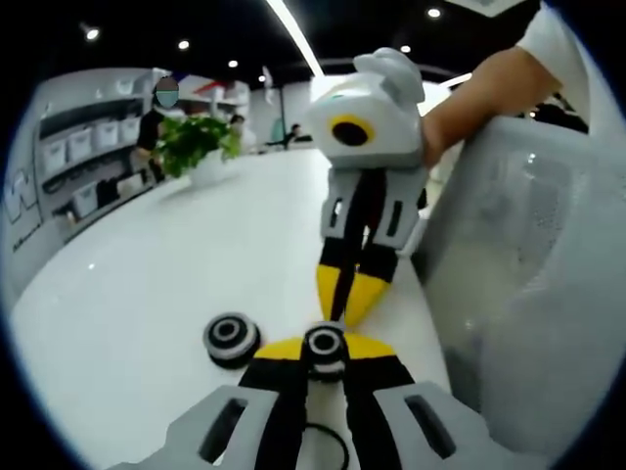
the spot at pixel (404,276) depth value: 0.20 metres.
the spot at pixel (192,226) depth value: 0.35 metres.
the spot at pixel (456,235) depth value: 0.19 metres.
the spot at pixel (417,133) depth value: 0.11 metres.
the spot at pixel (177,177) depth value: 0.61 metres.
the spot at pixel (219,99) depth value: 2.64 metres.
